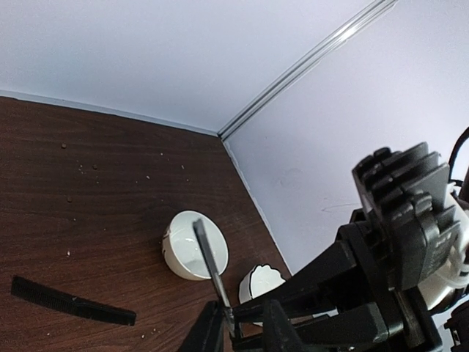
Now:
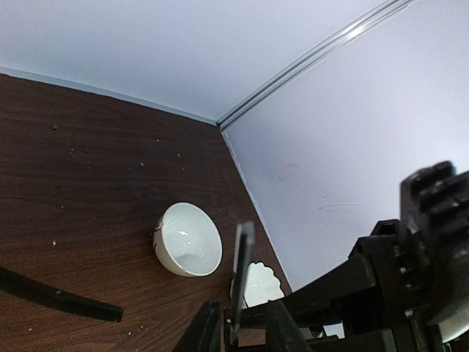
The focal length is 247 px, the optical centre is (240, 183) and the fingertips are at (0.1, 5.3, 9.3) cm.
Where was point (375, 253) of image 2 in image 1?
[353, 238]
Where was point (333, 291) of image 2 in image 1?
[319, 276]
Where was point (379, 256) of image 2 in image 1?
[356, 240]
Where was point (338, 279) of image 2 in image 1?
[322, 264]
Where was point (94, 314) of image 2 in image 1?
[109, 318]
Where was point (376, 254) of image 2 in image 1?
[353, 238]
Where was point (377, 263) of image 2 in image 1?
[355, 246]
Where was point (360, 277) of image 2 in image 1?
[342, 260]
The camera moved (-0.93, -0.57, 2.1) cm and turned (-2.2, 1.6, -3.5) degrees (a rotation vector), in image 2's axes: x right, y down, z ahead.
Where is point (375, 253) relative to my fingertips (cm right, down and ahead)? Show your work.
In image 1: (353, 238)
Lens distortion: too large to triangulate
Estimated depth ≈ 10.8 cm
Right of the camera ≈ 6.8 cm
Down from the camera ≈ 3.5 cm
Offset = (right, down, depth) - fingertips = (6.8, 3.5, 10.8) - (0.1, 5.3, 9.3) = (6.7, -1.8, 1.5) cm
Would closing now pinch that exact spot? no
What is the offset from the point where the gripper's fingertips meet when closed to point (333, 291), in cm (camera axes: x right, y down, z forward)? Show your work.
In image 1: (319, 276)
Lens distortion: too large to triangulate
Estimated depth ≈ 10.4 cm
Right of the camera ≈ 4.4 cm
Down from the camera ≈ 5.1 cm
Offset = (right, down, depth) - fingertips = (4.4, 5.1, 10.4) - (0.1, 5.3, 9.3) = (4.3, -0.2, 1.1) cm
Would closing now pinch that exact spot? maybe
